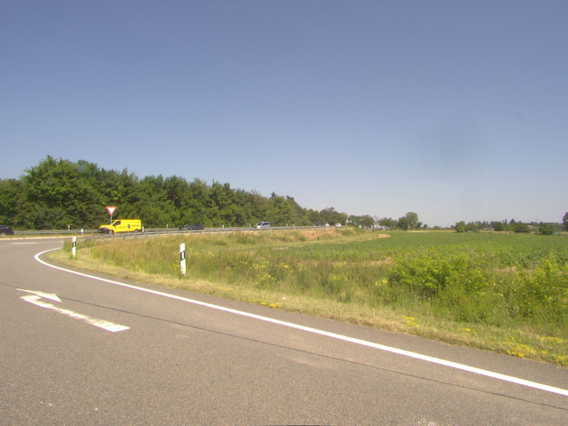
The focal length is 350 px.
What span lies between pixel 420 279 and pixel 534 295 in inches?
97.6

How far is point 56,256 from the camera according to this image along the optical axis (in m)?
17.1

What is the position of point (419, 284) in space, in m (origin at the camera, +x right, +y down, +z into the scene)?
(3.26, 1.66, 8.25)

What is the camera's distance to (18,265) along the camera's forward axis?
1336 cm

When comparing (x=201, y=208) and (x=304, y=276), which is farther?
(x=201, y=208)

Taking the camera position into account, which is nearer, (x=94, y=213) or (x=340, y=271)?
(x=340, y=271)

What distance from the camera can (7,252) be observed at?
18912 mm

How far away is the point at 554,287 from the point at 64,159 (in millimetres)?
57503

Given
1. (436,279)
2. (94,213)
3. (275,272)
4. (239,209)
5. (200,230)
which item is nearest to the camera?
(436,279)

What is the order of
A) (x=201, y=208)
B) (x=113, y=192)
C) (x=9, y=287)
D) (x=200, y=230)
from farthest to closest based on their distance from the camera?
(x=201, y=208) > (x=113, y=192) > (x=200, y=230) > (x=9, y=287)

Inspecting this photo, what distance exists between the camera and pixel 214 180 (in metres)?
74.4

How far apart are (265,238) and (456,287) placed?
4977 cm

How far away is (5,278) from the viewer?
9.99 m

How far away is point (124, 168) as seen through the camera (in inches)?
2386

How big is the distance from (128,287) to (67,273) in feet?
12.7

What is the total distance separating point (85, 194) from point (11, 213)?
8932mm

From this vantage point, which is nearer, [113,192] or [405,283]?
[405,283]

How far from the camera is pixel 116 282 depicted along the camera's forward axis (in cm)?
958

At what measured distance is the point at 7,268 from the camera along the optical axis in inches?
485

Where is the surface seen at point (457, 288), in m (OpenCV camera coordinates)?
(3.95, 1.66, 7.78)

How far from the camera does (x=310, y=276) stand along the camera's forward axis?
10.2 metres

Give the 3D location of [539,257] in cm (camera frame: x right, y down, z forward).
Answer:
(1448, 242, 1917)

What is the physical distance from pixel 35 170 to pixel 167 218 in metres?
19.2
